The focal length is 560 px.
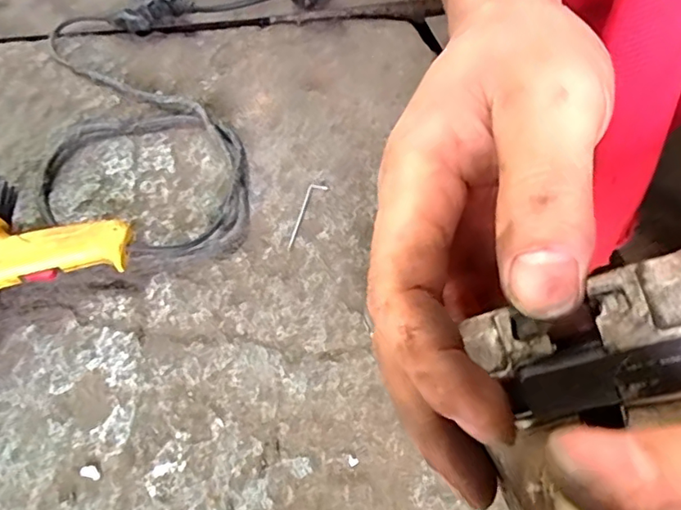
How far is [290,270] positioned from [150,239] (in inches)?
5.64

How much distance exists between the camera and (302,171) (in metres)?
0.609

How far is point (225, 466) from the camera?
0.436 metres

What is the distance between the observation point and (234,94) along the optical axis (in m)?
0.682

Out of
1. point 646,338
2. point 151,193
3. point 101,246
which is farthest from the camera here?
point 151,193

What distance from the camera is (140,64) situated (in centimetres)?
72.0

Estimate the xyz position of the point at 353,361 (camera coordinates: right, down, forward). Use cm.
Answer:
(1.2, 9.3, 48.5)

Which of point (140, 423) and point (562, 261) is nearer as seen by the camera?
point (562, 261)

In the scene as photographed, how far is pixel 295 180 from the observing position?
60.1cm

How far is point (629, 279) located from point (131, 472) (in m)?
0.411

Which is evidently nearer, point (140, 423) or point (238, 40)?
point (140, 423)

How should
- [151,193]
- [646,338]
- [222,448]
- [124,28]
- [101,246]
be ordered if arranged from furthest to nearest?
[124,28], [151,193], [101,246], [222,448], [646,338]

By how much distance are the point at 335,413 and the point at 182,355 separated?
14.3 cm

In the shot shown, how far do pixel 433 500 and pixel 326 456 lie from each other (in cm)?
9.0

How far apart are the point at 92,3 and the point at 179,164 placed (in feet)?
1.080

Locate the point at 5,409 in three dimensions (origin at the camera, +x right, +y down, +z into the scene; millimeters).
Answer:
(-267, 124, 460)

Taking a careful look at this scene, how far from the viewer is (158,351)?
1.605 ft

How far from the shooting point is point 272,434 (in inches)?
17.70

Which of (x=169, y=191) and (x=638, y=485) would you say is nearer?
(x=638, y=485)

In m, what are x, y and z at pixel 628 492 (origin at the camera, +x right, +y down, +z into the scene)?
(0.051, 0.042, 0.095)

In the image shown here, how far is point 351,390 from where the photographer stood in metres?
0.470

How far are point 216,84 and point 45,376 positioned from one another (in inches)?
15.32

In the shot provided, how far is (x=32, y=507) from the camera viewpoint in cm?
41.8
